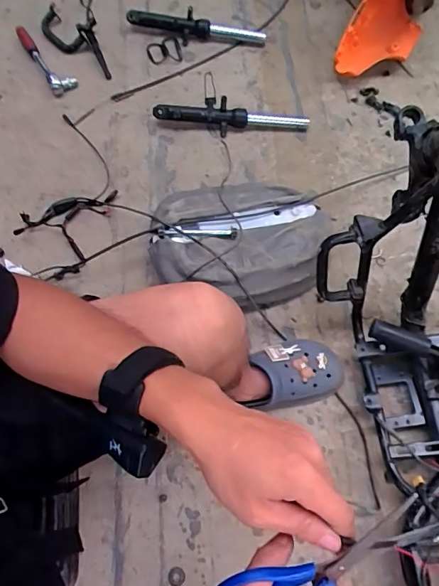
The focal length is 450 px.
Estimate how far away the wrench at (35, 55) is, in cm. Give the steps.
Opposite edges: (15, 28), (76, 88)
Physical size across the view ≈ 19.5 cm
Size in pixels = √((76 − 15)² + (88 − 28)²) = 86 px
Depth = focal length × physical size ÷ size in pixels = 450 × 19.5 ÷ 86 = 102.0 cm
